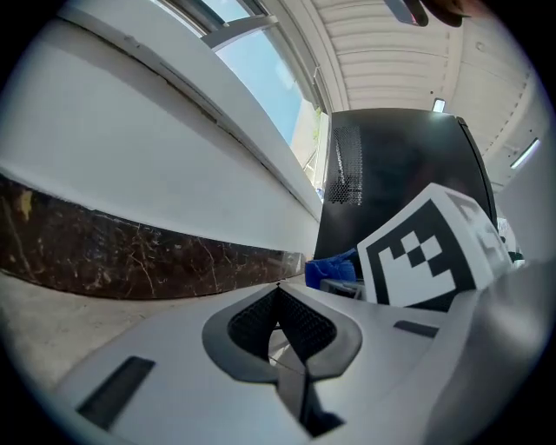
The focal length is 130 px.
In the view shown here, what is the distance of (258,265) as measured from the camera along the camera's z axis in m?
0.312

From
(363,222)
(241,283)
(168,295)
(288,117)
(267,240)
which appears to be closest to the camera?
(168,295)

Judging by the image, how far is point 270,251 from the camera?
1.155 feet

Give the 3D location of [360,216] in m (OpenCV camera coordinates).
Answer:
(0.144, -0.007, 0.200)

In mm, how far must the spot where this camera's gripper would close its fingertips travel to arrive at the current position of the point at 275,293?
14

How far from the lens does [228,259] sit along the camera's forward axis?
23.4 cm

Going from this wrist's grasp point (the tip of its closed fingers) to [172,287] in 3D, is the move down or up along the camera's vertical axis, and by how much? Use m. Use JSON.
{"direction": "down", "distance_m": 0.042}

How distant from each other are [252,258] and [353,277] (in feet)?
0.682

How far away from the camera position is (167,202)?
148mm

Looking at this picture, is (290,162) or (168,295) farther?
(290,162)

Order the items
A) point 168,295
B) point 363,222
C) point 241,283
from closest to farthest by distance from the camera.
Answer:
1. point 168,295
2. point 363,222
3. point 241,283

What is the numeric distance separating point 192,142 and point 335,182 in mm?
258

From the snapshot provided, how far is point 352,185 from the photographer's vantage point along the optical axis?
0.219 meters

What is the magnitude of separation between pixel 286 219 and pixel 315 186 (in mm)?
1381

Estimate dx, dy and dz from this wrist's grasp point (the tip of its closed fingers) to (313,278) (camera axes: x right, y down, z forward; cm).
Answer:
(4.9, 3.5, 7.7)

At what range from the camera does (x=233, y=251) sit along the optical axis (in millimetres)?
243

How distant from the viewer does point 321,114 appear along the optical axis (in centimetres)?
180.6

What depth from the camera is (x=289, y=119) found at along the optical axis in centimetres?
109.5

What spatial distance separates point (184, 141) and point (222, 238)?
173mm

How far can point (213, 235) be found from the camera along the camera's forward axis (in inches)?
8.40

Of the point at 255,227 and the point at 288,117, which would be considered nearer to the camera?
the point at 255,227

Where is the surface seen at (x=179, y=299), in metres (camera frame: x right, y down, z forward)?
(-0.145, 0.119, 0.156)

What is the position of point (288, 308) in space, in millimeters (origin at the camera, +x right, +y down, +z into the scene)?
(10, 68, 91)

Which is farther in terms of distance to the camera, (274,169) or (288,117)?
(288,117)

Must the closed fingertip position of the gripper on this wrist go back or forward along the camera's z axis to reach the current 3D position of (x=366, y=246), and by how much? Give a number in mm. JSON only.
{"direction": "back", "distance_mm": 25}

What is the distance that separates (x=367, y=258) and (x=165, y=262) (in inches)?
8.75

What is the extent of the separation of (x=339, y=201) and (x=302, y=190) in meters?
0.242
